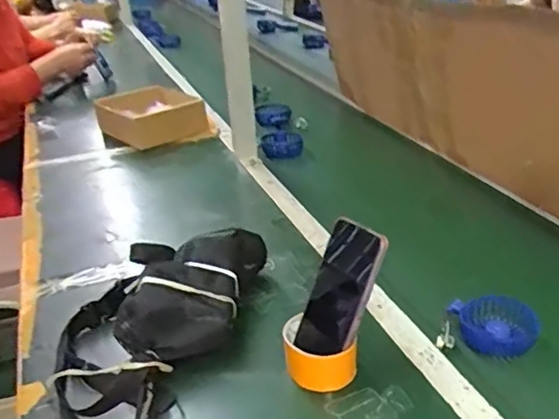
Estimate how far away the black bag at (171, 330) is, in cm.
70.5
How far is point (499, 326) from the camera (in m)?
0.674
